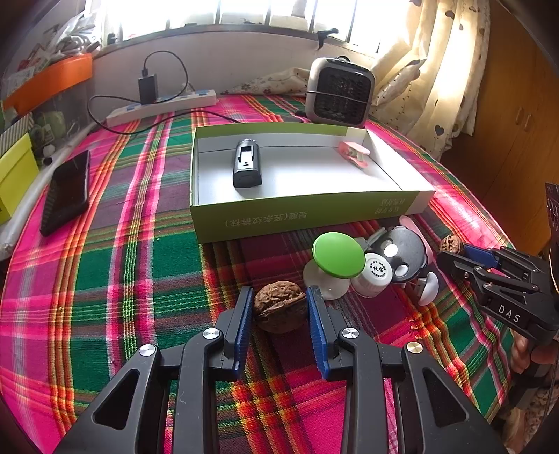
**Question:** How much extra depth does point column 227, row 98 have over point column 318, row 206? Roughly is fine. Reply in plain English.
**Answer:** About 11 inches.

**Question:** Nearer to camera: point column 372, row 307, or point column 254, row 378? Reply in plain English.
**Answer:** Point column 254, row 378.

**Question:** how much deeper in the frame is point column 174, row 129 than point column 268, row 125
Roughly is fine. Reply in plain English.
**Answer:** By about 2 inches.

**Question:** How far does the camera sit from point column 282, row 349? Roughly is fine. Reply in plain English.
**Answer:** I'd say 4 inches.

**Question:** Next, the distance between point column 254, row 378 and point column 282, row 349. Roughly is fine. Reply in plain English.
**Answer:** Roughly 1 inch.

